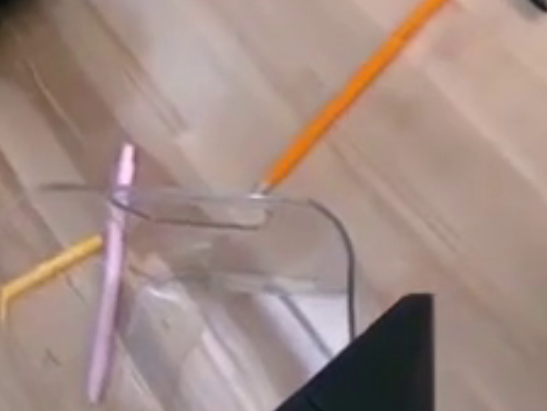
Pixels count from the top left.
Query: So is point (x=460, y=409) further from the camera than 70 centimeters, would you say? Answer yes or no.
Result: No.
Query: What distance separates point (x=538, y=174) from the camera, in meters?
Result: It's roughly 0.404 meters from the lens.
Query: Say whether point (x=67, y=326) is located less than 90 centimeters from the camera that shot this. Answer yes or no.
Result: Yes.
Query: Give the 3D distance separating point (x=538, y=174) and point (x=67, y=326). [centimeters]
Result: That's roughly 27.4 centimeters.
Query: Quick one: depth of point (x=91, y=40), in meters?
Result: It's about 0.540 meters away.
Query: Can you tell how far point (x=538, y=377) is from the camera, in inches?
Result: Estimated at 14.6 inches.
